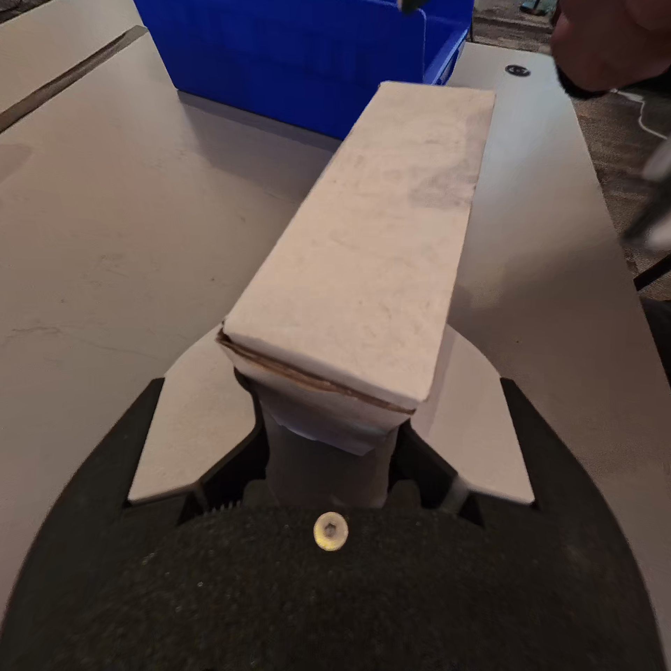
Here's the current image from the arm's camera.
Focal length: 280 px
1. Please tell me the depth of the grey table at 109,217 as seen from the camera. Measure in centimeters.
About 22.7cm.
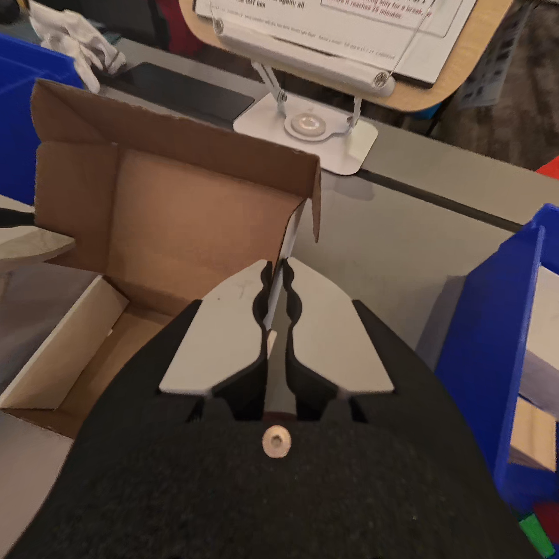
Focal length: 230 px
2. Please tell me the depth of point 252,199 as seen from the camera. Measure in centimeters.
About 16.3cm.
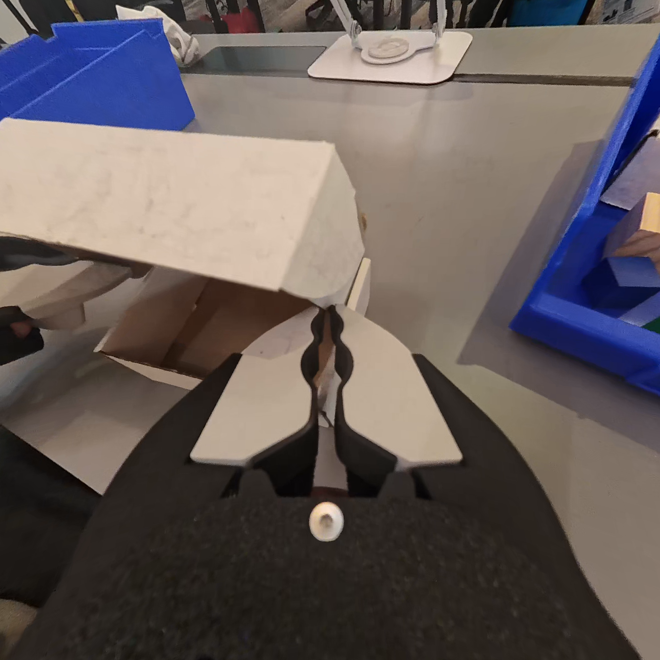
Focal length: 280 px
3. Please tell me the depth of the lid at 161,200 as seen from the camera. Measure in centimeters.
About 9.0cm.
